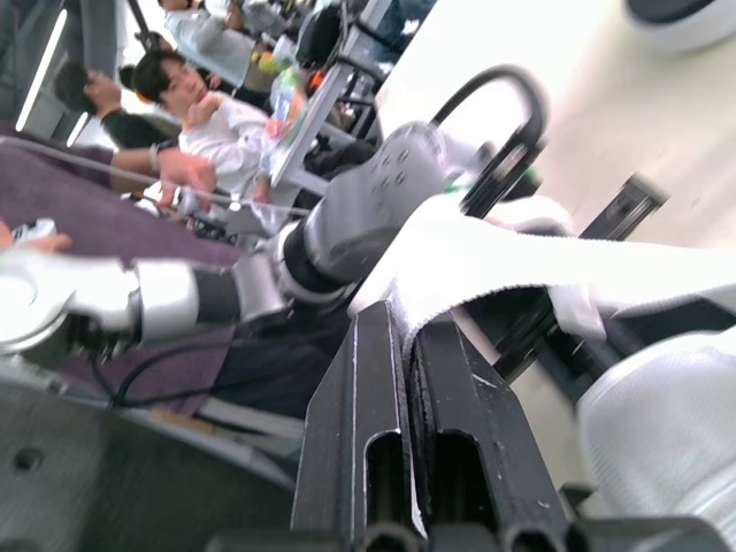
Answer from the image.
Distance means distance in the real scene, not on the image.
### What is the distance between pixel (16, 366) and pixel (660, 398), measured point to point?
346 mm

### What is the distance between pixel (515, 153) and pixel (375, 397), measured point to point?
110 mm

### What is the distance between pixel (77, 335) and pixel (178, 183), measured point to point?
628 mm

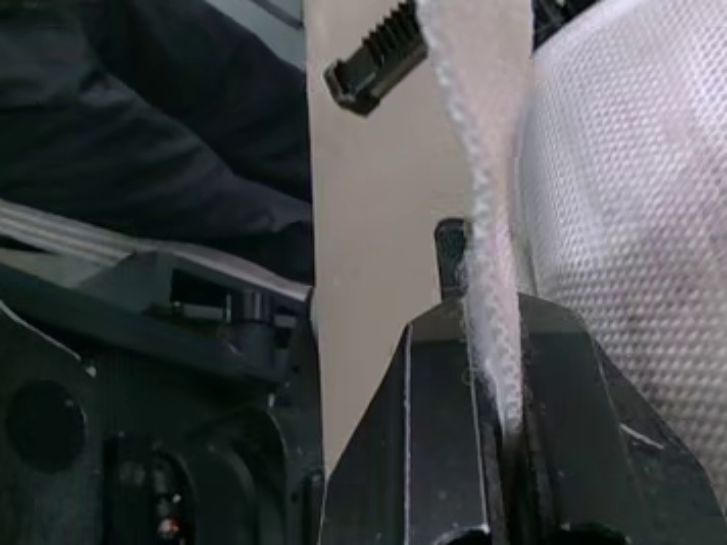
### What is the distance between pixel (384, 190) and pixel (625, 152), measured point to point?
148 mm

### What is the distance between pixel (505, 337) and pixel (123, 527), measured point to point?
245 mm

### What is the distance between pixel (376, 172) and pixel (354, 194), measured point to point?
11 mm

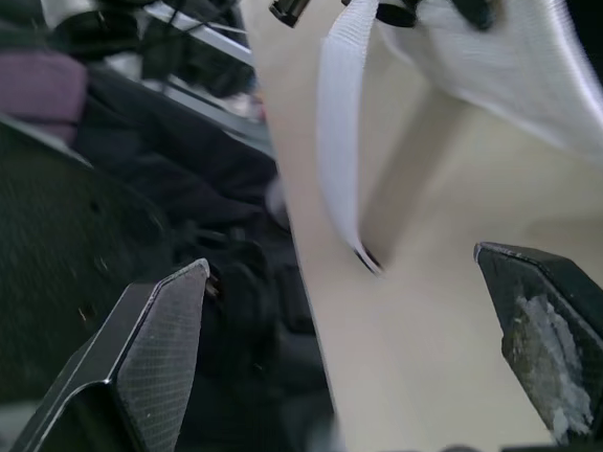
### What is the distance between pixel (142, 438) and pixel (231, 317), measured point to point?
278 mm

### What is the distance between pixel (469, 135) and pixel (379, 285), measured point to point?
73 mm

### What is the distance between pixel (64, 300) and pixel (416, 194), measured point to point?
181 mm

